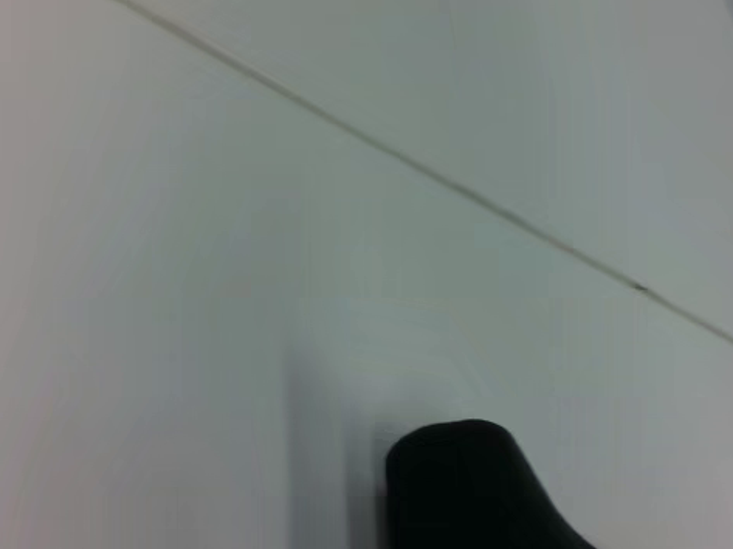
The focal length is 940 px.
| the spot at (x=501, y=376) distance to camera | 34.2 centimeters |
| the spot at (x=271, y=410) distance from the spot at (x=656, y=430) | 22.9 centimeters |
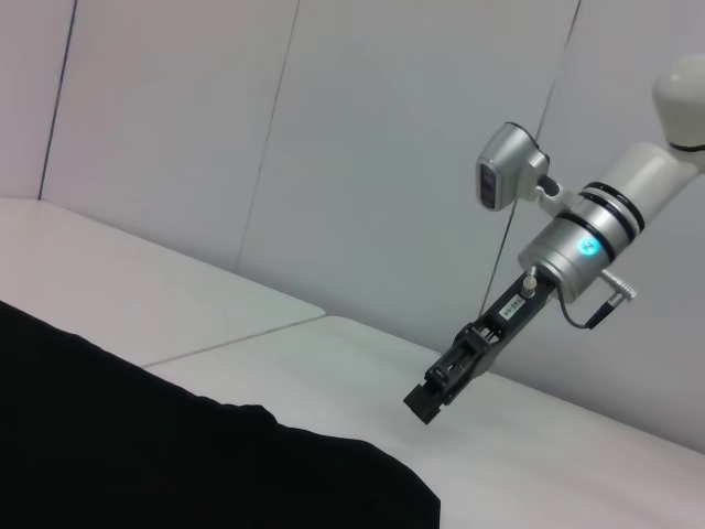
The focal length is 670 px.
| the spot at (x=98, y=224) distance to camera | 103.9 centimeters |
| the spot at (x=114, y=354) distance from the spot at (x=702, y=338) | 63.4 centimeters |
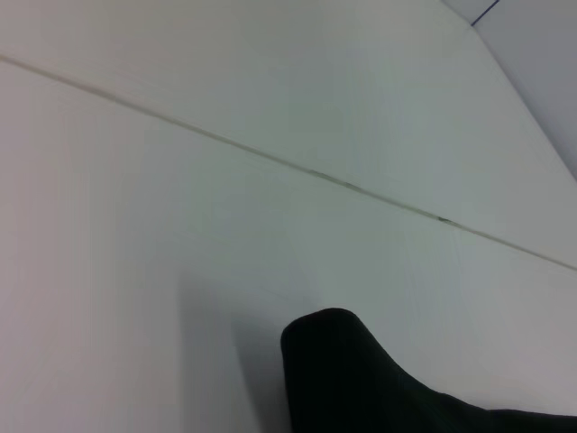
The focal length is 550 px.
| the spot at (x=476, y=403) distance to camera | 31.6 centimeters |
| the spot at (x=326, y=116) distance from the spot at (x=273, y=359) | 22.2 centimeters |
